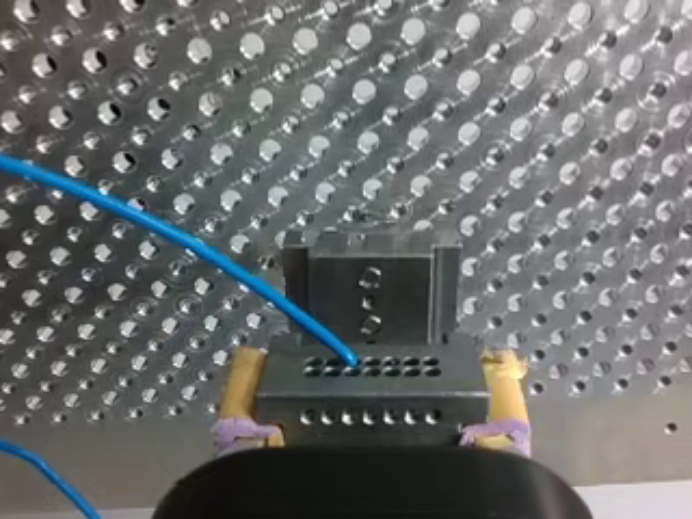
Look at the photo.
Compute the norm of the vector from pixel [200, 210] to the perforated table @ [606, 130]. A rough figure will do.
168 millimeters.
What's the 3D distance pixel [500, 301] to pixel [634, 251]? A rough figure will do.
60 millimeters.
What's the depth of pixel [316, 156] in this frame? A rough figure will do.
264 millimeters.
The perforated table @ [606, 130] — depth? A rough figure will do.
254 millimeters.
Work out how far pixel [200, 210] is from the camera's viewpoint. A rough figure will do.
277 millimeters.
